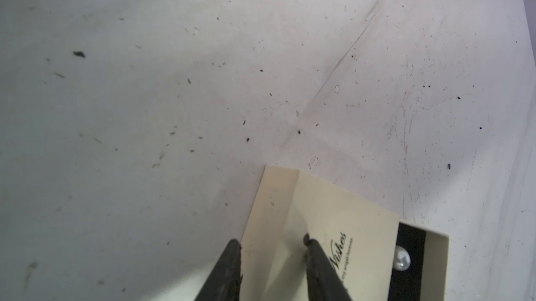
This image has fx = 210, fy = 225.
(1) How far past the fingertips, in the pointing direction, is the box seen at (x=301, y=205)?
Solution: Approx. 0.4 inches.
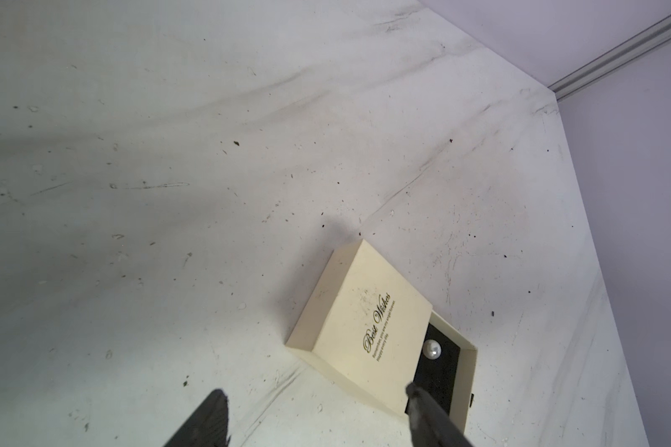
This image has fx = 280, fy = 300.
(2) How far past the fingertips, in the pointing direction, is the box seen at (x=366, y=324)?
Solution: Approx. 3.0 inches.
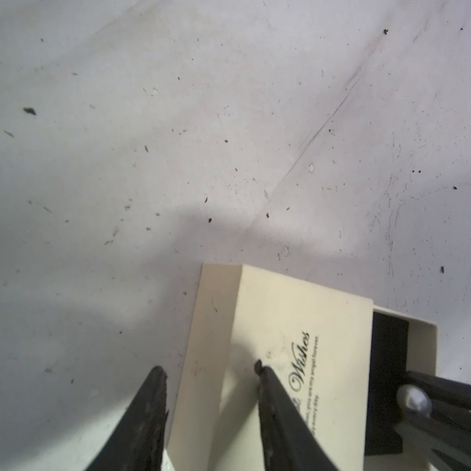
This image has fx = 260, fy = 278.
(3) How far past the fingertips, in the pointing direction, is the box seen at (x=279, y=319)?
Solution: Approx. 0.6 inches.
